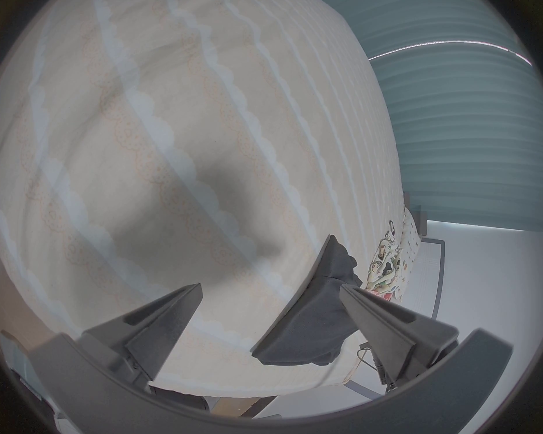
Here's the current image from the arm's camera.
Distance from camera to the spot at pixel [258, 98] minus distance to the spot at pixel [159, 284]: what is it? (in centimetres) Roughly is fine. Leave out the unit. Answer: 4
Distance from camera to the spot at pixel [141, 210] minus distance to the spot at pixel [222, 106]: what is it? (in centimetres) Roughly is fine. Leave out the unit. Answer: -3
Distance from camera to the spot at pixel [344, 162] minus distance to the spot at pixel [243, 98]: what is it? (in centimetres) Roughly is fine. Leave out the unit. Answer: 13
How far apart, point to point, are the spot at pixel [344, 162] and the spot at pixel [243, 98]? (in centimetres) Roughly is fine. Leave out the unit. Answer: 20
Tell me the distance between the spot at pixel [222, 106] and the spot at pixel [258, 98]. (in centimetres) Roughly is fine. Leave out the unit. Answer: 5
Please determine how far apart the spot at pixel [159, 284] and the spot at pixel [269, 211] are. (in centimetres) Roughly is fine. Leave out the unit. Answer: 11
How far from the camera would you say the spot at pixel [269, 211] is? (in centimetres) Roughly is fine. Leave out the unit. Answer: 15
